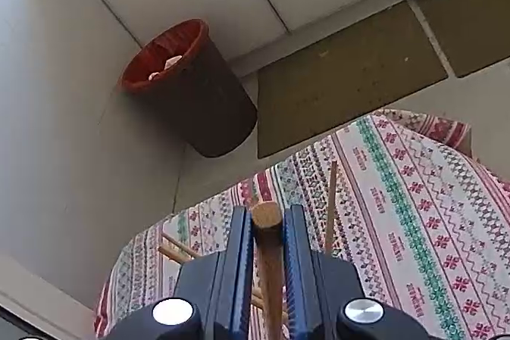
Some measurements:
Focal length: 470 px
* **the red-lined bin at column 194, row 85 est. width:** 24 centimeters.
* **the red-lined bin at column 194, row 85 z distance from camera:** 111 centimeters.
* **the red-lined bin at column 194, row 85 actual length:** 38 centimeters.
